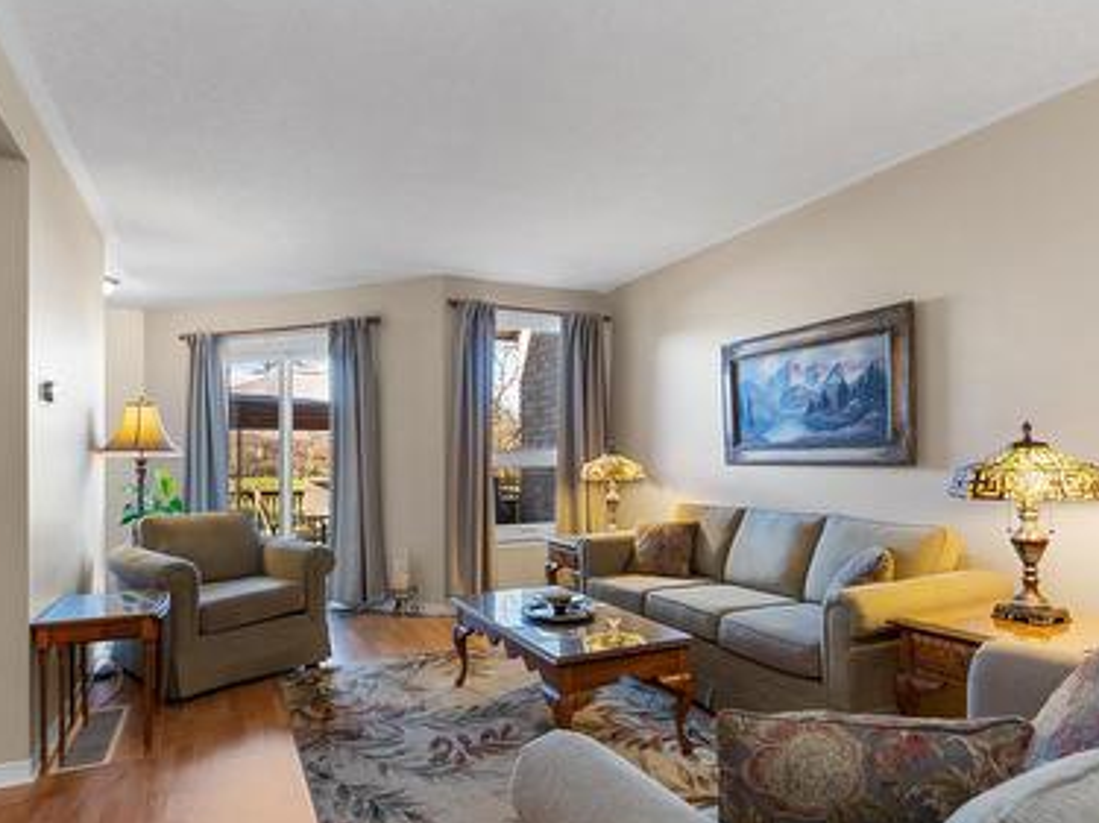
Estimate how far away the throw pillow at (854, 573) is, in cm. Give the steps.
Opposite edges: (827, 584), (895, 563)
Physical size ≈ 27.8 cm
Apparent size = √((895 - 827)² + (584 - 563)²) = 71 px
Focal length ≈ 700 px
Depth = focal length · physical size / apparent size = 700 · 27.8 / 71 = 274.1 cm
